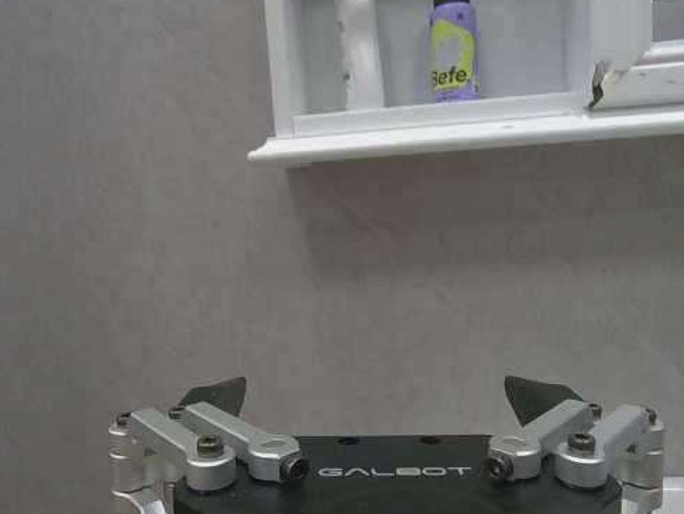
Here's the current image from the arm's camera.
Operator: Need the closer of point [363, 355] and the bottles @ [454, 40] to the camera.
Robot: The bottles @ [454, 40]
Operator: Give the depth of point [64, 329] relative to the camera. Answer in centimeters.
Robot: Approximately 68.3 centimeters
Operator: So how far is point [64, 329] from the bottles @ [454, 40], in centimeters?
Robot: Approximately 56.0 centimeters
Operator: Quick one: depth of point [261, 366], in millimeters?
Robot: Approximately 655 millimeters
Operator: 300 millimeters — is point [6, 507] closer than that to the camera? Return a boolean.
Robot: False
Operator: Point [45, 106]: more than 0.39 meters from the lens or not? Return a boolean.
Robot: True
